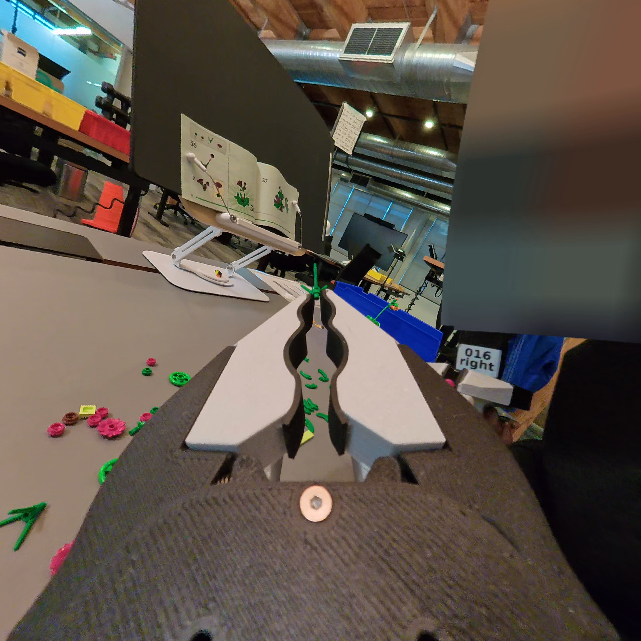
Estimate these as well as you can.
* **the point at [370, 5] depth (from camera) (m):** 3.12
* **nearer item, the point at [269, 15] vs the point at [82, 54]:** point at [269, 15]
* **depth reading for the point at [87, 143] (m):** 1.18
* **true distance the point at [160, 318] to the point at [217, 165] (m):** 0.23
* **the point at [217, 165] camera depth (m):** 0.39
* **direct distance the point at [269, 15]–the point at [82, 54] (m):** 3.96
* **Distance (the point at [423, 81], the point at [370, 5]) (m):** 1.50
* **the point at [160, 318] camera depth (m):** 0.33
